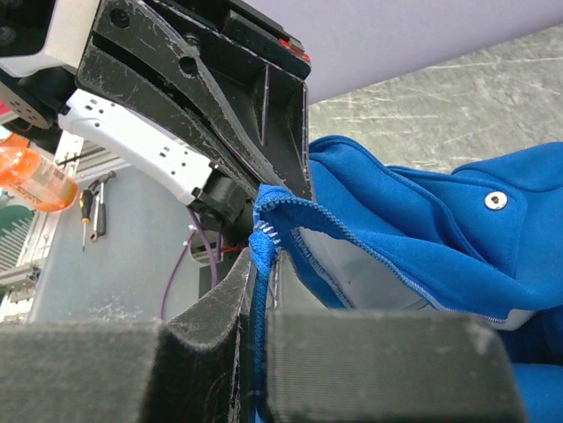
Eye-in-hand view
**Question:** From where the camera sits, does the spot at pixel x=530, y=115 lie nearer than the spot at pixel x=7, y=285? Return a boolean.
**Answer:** true

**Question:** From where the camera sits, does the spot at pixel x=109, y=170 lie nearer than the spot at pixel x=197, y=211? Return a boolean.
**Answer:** false

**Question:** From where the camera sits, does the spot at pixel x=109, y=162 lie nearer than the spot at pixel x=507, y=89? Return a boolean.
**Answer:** false

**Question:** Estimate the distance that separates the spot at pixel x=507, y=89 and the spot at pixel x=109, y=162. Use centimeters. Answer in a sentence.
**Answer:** The spot at pixel x=109, y=162 lies at a distance from the spot at pixel x=507, y=89 of about 84.2 cm.

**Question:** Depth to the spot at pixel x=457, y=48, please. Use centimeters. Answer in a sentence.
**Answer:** The spot at pixel x=457, y=48 appears at a camera distance of 71.0 cm.

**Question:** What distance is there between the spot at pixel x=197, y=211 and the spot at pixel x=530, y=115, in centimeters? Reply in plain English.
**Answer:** Straight-line distance, the spot at pixel x=197, y=211 to the spot at pixel x=530, y=115: 53.3 cm.

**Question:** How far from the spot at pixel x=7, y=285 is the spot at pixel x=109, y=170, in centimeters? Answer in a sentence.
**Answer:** A string stretched from the spot at pixel x=109, y=170 to the spot at pixel x=7, y=285 would measure 31.6 cm.

